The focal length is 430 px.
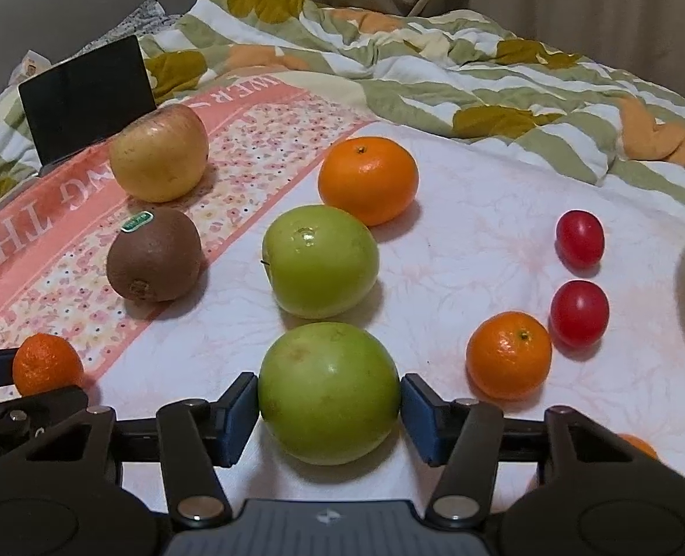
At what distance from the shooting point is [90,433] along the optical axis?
7.5 centimetres

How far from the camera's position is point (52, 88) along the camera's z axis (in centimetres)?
72.6

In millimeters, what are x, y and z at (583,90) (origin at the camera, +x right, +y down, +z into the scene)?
(545, -421, 807)

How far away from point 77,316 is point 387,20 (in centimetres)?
109.6

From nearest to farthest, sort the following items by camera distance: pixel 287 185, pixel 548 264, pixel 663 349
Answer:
pixel 663 349 → pixel 548 264 → pixel 287 185

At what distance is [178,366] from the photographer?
0.199 meters

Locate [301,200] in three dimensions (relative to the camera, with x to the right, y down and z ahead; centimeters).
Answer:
(-2.7, -5.1, 28.4)

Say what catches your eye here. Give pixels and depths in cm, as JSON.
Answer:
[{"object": "cloth", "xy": [467, 246], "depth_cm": 24.7}, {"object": "green apple", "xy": [328, 393], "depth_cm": 12.8}]

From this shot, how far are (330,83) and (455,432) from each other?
2.499 feet

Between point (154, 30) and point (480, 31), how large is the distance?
39.26 inches

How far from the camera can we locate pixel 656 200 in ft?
1.890

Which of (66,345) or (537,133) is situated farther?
(537,133)

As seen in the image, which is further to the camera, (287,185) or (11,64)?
(11,64)

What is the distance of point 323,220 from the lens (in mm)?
195

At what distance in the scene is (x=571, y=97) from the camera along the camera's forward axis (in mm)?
773

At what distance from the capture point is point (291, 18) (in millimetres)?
940

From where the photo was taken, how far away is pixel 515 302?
0.710ft

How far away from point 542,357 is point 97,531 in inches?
6.47
